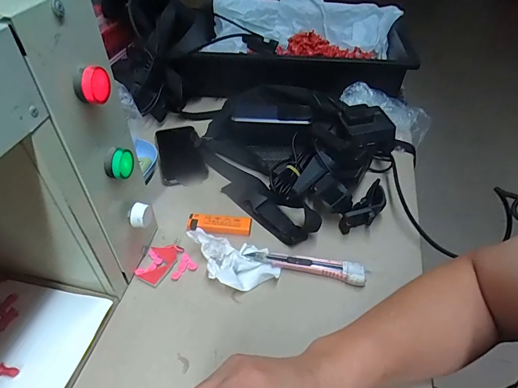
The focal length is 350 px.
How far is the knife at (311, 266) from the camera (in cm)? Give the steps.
Edges: (244, 254), (365, 284)
Actual size parallel to the image plane ≈ 14.4 cm
Size in pixels = √((365 - 244)² + (284 - 254)²) = 125 px
Distance = focal length × actual size / size in pixels = 350 × 14.4 / 125 = 40.3 cm
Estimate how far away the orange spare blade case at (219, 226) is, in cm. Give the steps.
Edges: (186, 222), (251, 227)
Actual size parallel to the image plane ≈ 8.3 cm
Size in pixels = √((251 - 186)² + (227 - 222)²) = 65 px
Distance = focal length × actual size / size in pixels = 350 × 8.3 / 65 = 44.7 cm
